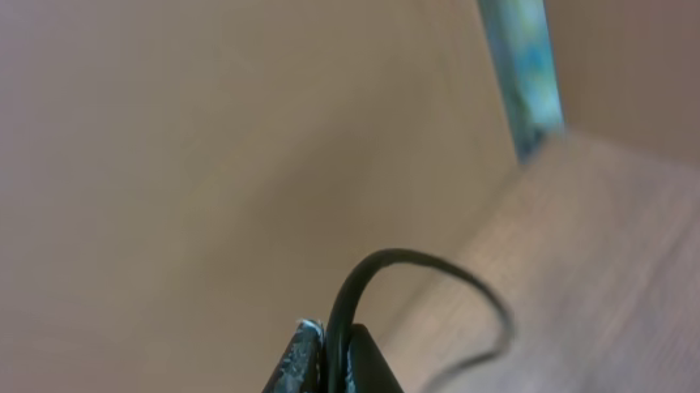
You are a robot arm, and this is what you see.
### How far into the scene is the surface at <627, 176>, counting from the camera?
0.44 m

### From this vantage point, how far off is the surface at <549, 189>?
0.47 m

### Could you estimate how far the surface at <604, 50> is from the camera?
0.38 m

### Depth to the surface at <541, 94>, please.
0.49 m

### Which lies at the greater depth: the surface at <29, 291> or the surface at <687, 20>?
the surface at <687, 20>

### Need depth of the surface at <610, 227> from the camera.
0.42 m

